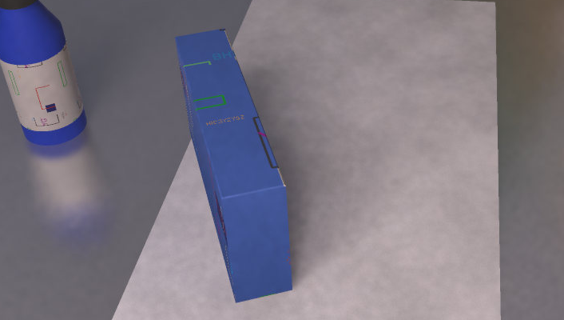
Q1. How far back from the box near <236, 167> is pixel <384, 150> along the optical axis? Reply in plain English.
A1. The depth of pixel <384, 150> exceeds that of the box near <236, 167> by 0.152 meters.

Q2. What's the z-distance of the bottle near <36, 64> from the camera? Reply in plain English.
A2. In camera coordinates, the bottle near <36, 64> has a depth of 0.607 meters.

Q3. Now determine: pixel <274, 208> or pixel <452, 240>, which is farther from the camera? Reply in plain English.
A3. Checking pixel <274, 208> against pixel <452, 240>, the farther from the camera turns out to be pixel <452, 240>.

